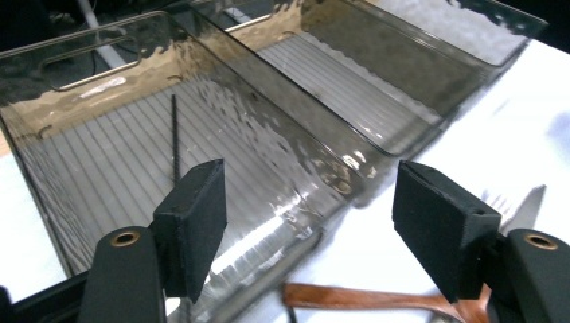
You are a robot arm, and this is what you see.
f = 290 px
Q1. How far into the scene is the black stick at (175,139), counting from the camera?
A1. 0.281 m

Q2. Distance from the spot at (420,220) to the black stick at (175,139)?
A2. 0.248 m

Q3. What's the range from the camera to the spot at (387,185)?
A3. 0.253 m

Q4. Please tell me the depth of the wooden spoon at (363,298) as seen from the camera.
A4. 0.209 m

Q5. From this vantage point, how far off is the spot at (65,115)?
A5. 0.281 m

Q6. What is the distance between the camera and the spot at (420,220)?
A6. 0.083 m

